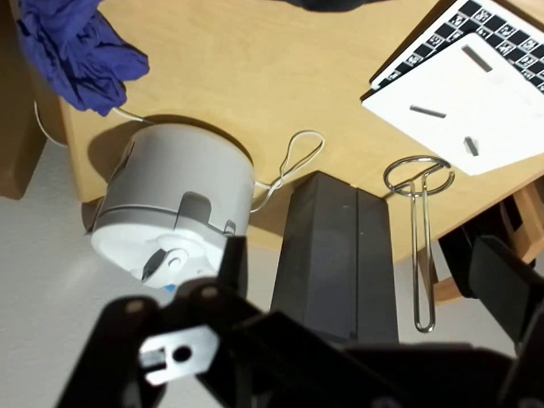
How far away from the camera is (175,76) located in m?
0.691

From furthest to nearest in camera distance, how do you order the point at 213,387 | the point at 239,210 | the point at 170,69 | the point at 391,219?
1. the point at 391,219
2. the point at 239,210
3. the point at 170,69
4. the point at 213,387

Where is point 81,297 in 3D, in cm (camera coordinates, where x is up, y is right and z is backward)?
(-26.4, -53.8, -118.6)

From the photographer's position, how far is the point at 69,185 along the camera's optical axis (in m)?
1.257

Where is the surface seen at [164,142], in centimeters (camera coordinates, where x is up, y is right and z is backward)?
(11.2, -19.6, -76.2)

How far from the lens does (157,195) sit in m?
0.710

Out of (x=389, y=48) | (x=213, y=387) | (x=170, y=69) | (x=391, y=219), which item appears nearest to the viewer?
(x=213, y=387)

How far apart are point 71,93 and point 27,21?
10.8cm

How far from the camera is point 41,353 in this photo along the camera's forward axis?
3.633 ft

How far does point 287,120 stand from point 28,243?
0.868 m

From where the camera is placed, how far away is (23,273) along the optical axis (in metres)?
1.153

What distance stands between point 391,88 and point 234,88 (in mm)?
256

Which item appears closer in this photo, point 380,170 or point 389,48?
point 389,48

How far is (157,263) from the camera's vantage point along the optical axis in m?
0.748

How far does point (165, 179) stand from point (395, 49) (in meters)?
0.425

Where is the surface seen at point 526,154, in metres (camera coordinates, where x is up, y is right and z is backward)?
(0.086, 0.440, -0.712)

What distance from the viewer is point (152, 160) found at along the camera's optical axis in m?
0.746

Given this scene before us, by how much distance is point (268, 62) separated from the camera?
2.107 feet

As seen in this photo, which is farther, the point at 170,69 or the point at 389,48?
the point at 170,69

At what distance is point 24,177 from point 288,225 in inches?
27.78

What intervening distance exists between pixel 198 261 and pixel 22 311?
67.4 cm

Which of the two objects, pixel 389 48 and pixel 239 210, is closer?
pixel 389 48

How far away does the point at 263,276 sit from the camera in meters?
1.353
